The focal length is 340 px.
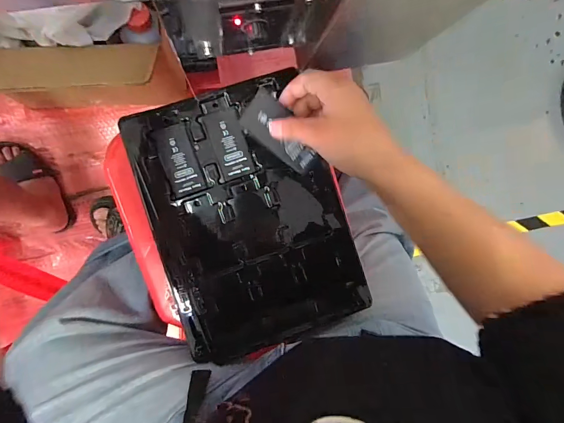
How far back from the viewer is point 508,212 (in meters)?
1.07

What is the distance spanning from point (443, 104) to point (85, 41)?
914mm

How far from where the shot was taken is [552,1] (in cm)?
102.5

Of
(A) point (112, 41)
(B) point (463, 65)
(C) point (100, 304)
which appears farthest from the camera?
(B) point (463, 65)

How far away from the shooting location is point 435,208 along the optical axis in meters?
0.28

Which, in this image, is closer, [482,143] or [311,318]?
[311,318]

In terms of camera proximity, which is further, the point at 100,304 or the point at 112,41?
the point at 112,41

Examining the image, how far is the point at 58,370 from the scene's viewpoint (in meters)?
0.42

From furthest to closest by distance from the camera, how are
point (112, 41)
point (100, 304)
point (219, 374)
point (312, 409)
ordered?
point (112, 41) > point (100, 304) > point (219, 374) > point (312, 409)

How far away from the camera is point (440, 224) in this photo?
0.938 feet

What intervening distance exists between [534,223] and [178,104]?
1.20 metres

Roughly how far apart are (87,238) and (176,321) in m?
0.57

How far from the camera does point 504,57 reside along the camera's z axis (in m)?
1.06

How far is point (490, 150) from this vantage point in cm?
107.7

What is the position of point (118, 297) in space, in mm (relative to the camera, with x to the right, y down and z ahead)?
(-251, 132, 522)

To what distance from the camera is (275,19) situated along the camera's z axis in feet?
1.04

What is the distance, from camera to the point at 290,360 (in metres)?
0.34

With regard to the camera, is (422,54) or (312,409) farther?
(422,54)

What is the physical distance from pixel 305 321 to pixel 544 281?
280 millimetres

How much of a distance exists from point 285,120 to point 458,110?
946 mm

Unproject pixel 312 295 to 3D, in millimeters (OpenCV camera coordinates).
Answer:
(42, 114, 462)

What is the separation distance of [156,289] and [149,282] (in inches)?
0.54

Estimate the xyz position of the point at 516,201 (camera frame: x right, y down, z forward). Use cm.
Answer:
(74.0, -3.0, 108.1)
